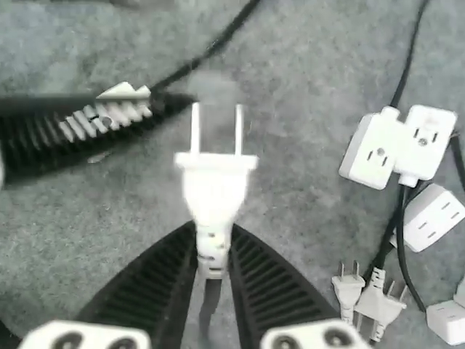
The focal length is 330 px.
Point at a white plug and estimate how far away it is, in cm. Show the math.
Location: (347, 285)
Endpoints: (336, 296), (361, 290)
Apparent size = sqrt((361 - 336)**2 + (296 - 290)**2) = 26 px
Physical size ~ 1.9 cm
Depth = focal length * physical size / apparent size = 330 * 1.9 / 26 = 24.1 cm
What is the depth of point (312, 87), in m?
0.23
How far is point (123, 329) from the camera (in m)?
0.07
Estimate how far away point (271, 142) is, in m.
0.23
